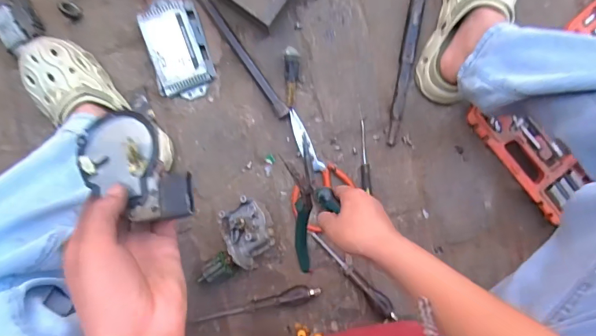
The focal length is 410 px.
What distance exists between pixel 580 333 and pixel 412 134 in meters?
0.415

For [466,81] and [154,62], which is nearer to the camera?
[466,81]

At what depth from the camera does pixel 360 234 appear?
409 millimetres

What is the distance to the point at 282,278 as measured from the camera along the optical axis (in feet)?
2.262

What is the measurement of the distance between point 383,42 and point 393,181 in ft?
0.747

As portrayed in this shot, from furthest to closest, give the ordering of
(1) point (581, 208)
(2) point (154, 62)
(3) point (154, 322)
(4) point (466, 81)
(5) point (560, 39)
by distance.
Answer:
(2) point (154, 62) > (4) point (466, 81) > (5) point (560, 39) > (1) point (581, 208) > (3) point (154, 322)

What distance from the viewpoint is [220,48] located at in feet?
2.228

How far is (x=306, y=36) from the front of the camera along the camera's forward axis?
2.210 ft

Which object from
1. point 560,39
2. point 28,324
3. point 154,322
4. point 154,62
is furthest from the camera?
point 154,62

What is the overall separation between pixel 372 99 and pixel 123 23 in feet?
1.389

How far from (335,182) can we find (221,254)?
0.217 metres

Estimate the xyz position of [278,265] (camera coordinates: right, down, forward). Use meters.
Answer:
(-0.033, 0.161, 0.689)

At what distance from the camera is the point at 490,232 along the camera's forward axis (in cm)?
68.9

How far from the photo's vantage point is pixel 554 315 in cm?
33.8

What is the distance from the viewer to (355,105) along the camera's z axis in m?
0.679

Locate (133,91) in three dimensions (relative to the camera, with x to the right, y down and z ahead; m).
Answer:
(-0.263, -0.122, 0.664)

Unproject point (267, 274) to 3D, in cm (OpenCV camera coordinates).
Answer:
(-5.1, 17.8, 69.1)

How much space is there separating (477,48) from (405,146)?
0.187 metres

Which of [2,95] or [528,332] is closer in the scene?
[528,332]

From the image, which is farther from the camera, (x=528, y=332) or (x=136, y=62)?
(x=136, y=62)

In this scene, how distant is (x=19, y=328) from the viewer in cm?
29.1

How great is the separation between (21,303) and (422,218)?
0.562m

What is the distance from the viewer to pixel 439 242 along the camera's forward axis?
0.697m
